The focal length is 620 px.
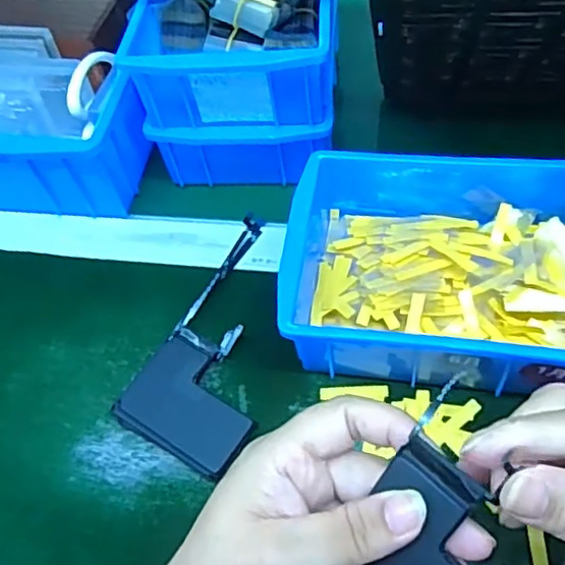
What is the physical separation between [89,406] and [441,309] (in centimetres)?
22.2

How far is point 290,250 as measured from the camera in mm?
360

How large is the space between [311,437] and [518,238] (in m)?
0.23

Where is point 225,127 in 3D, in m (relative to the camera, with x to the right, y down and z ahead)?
(-0.039, -0.108, 0.427)

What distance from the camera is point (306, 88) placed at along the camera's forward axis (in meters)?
0.39

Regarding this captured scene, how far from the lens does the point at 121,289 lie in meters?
0.43

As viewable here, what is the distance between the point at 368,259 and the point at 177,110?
162 millimetres

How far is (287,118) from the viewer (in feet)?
1.35

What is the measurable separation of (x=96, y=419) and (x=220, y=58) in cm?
23.4

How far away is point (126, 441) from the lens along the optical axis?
372mm

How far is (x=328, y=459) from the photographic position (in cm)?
24.2

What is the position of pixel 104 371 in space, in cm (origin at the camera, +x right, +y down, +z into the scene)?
(-11.4, 5.6, 39.9)

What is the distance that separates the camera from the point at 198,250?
1.445 ft

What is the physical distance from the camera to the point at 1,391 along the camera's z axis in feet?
1.30

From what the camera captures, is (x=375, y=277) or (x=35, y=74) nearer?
(x=375, y=277)

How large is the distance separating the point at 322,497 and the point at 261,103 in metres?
0.26

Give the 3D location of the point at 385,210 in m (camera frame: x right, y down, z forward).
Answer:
(0.072, -0.051, 0.431)

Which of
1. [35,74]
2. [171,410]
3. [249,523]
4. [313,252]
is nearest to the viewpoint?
[249,523]

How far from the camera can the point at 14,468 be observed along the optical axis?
36.8 cm

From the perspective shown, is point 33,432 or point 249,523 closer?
point 249,523

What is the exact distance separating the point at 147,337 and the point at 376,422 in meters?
0.21

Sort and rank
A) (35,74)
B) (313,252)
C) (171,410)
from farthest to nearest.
(35,74) → (313,252) → (171,410)
